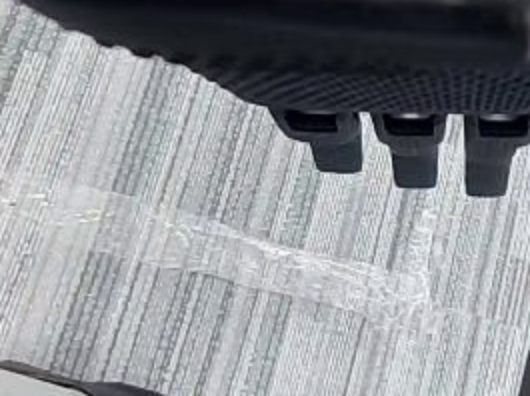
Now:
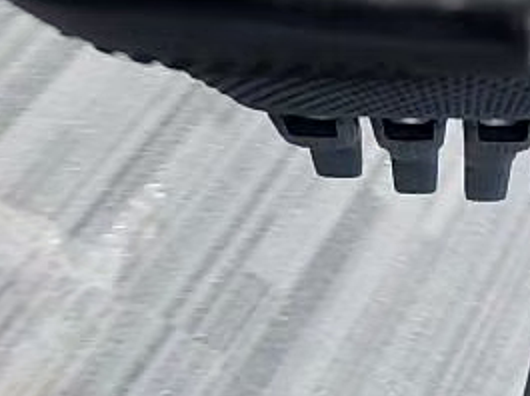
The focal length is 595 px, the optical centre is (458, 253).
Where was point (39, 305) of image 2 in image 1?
[405, 340]
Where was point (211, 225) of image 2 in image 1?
[493, 239]
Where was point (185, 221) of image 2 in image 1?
[475, 242]
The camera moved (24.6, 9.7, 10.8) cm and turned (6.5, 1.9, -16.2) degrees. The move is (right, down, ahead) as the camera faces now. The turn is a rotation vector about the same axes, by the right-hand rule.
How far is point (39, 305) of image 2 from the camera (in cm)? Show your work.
Match in image 1: (405, 340)
Lens distortion: small
With the camera's turn undone = (405, 340) rotated by (-6.5, -1.9, 16.2) degrees = (351, 388)
Shift in x = 351 - 39 = 312 px
Pixels from centre = 351 - 458 = -107 px
Depth = (focal length * move right - pixels from centre * move ahead) / shift = (595 * 24.6 - (-107) * 10.8) / 312 = (14637 - (-1155.6)) / 312 = 15792.6 / 312 = 50.6 cm
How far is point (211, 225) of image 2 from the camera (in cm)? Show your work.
Match in image 1: (493, 239)
Lens distortion: small
With the camera's turn undone = (493, 239) rotated by (-6.5, -1.9, 16.2) degrees = (467, 313)
Shift in x = 467 - 211 = 256 px
Pixels from centre = 467 - 458 = 9 px
Depth = (focal length * move right - pixels from centre * move ahead) / shift = (595 * 24.6 - 9 * 10.8) / 256 = (14637 - 97.2) / 256 = 14539.8 / 256 = 56.8 cm
